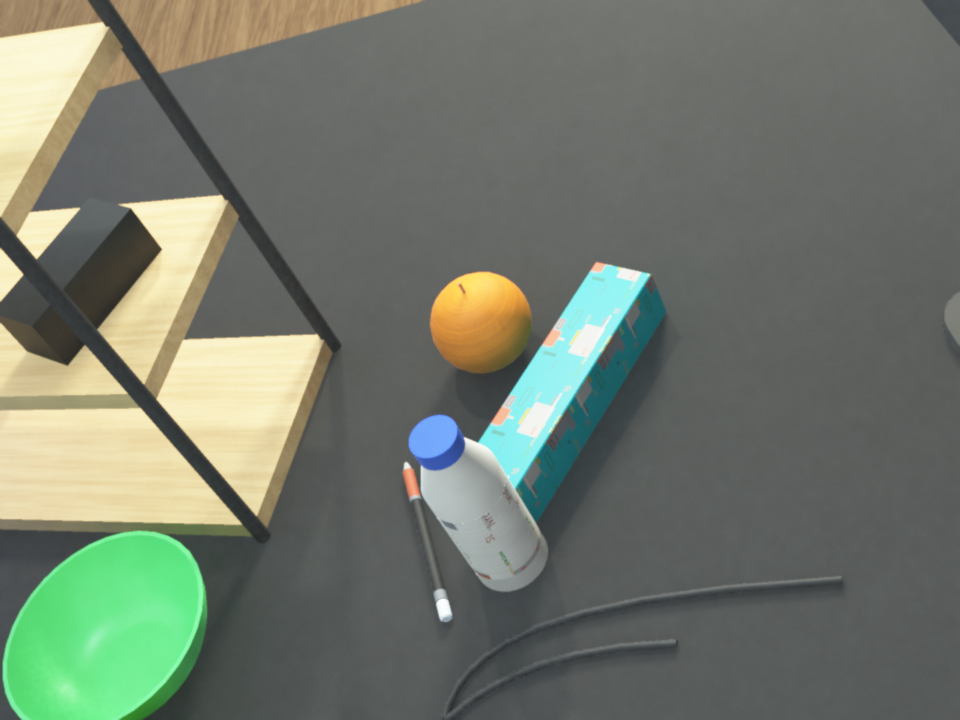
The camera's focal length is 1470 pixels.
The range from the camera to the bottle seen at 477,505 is 85.5 centimeters.
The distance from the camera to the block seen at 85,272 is 94.1 centimeters.
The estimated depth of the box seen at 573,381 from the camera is 95.6 centimeters.
